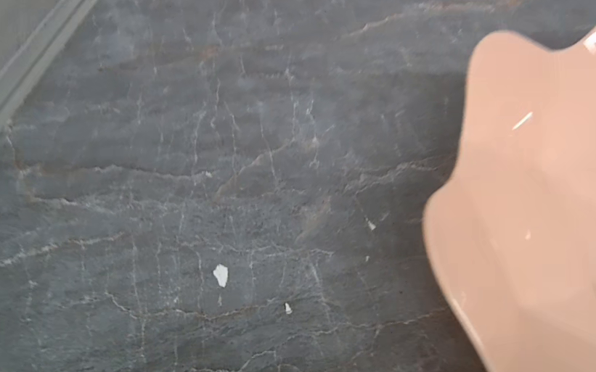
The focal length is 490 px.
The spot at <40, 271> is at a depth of 22.9 cm.
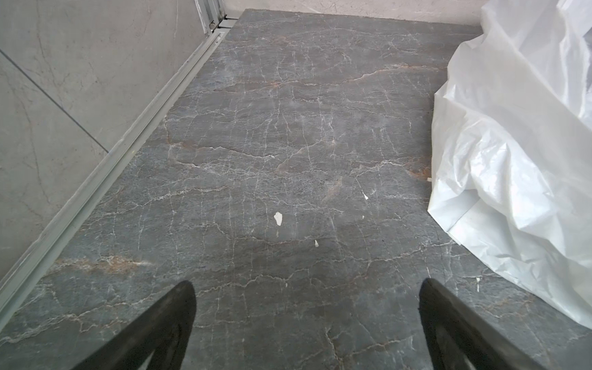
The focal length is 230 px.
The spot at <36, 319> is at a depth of 15.7 cm.
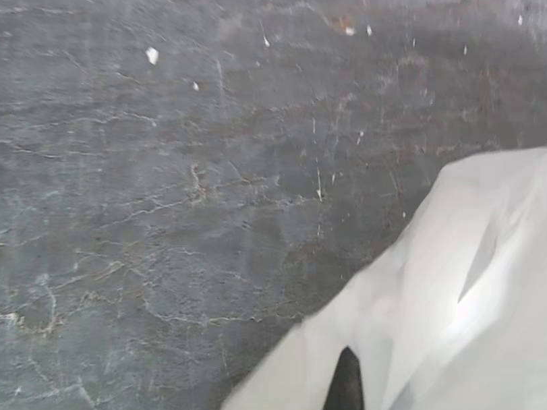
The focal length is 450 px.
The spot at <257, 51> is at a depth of 29.9 cm.
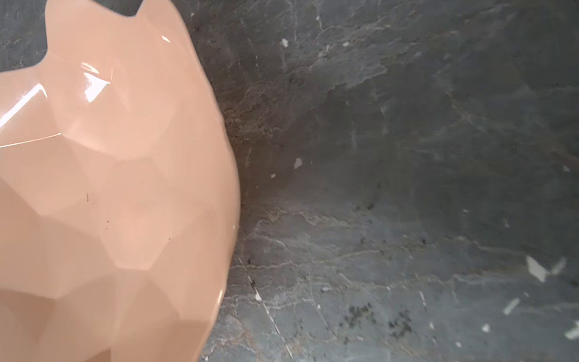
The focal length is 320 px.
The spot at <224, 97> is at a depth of 21.5 cm.
